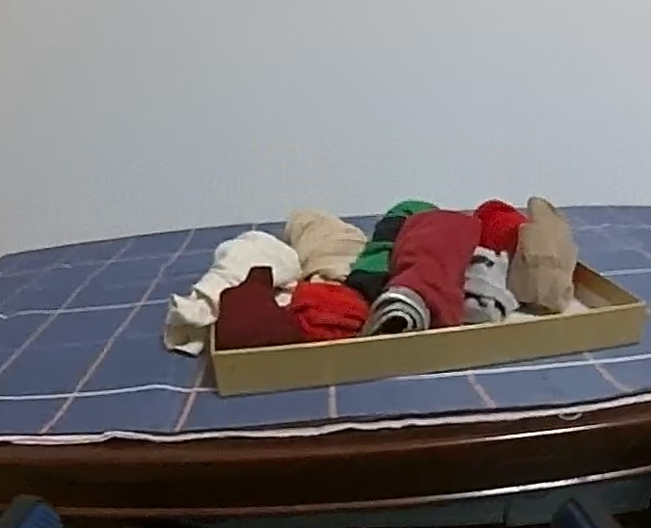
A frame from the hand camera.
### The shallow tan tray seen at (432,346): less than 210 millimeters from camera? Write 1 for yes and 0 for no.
0

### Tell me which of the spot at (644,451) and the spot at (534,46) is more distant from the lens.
I think the spot at (534,46).

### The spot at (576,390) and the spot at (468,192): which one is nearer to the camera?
That's the spot at (576,390).

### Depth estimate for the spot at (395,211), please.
The spot at (395,211) sits about 501 millimeters away.

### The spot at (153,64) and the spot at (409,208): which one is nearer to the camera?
The spot at (409,208) is in front.

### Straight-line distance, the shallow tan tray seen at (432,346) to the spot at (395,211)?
My estimate is 177 millimeters.

